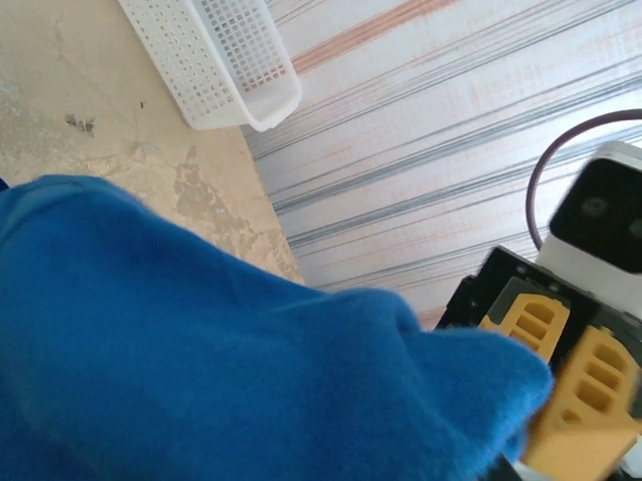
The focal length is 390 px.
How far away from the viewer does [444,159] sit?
0.67 metres

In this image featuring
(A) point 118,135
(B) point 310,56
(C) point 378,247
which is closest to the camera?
(A) point 118,135

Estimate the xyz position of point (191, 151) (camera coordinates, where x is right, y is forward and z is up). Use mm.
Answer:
(-170, 527, 116)

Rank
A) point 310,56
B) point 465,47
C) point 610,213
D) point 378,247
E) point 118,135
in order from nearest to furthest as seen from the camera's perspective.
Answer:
1. point 610,213
2. point 118,135
3. point 465,47
4. point 310,56
5. point 378,247

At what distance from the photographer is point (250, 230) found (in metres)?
0.61

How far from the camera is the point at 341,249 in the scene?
0.77m

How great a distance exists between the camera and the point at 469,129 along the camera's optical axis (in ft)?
2.10

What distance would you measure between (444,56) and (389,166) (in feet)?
0.64

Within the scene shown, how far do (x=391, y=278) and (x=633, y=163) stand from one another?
2.012 ft

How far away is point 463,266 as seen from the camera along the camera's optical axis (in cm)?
71.2

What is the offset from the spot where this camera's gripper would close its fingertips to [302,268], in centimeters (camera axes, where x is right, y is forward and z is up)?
(-3.0, 70.8, -2.7)

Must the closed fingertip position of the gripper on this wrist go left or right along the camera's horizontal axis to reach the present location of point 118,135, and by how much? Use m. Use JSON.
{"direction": "left", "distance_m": 0.214}

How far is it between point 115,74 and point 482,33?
52.1 centimetres

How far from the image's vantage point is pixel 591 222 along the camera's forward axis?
17.1 centimetres

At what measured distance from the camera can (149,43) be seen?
48.2 cm

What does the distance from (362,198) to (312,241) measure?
13.3cm

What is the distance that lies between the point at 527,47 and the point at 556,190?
22.8 cm

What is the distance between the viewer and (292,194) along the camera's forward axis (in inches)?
29.90

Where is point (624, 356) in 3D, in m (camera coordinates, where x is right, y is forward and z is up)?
(0.114, 0.143, -0.044)

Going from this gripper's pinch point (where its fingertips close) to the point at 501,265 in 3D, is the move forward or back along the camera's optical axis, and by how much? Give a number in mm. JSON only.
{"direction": "forward", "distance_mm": 98}

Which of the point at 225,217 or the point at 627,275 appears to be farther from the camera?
the point at 225,217

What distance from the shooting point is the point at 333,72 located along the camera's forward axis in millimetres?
671

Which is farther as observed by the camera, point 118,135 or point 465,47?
point 465,47

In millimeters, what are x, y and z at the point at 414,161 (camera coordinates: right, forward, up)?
(170, 681, 133)

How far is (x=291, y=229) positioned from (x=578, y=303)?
0.64 metres

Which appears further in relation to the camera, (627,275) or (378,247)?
(378,247)

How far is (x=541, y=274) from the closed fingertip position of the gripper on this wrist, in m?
0.14
